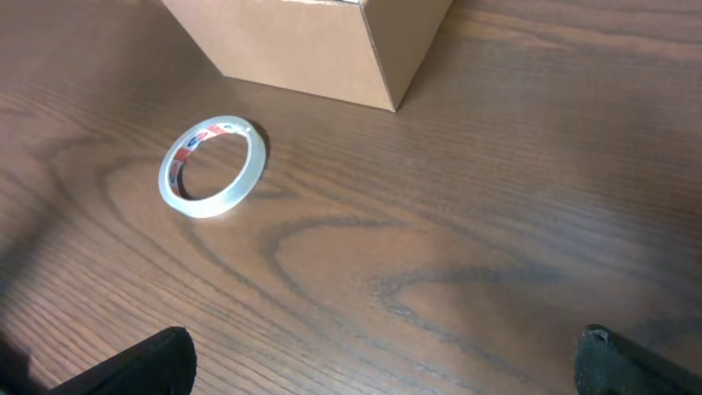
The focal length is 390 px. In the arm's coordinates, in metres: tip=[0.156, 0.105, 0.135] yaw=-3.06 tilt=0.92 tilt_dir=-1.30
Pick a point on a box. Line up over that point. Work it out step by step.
Box: pixel (332, 48)
Going straight down, the gripper lands at: (444, 389)
Error right in the picture ≈ -0.057 m
Error up in the picture ≈ 0.217 m
Picture right, in the arm's axes = (cos(yaw), sin(yaw)) = (cos(-3.06), sin(-3.06)) = (-0.997, -0.082)
Picture up, in the arm's axes = (-sin(yaw), cos(yaw)) = (0.082, -0.997)
Move = error right × picture right + error up × picture up = -0.057 × (-0.997, -0.082) + 0.217 × (0.082, -0.997) = (0.075, -0.212) m
New position = tip + move = (0.156, 0.105) + (0.075, -0.212) = (0.231, -0.107) m
Length of the move = √(0.075² + (-0.212)²) = 0.225 m
Lined up before the move (within 0.02 m)? 0.225 ≥ 0.02, so no
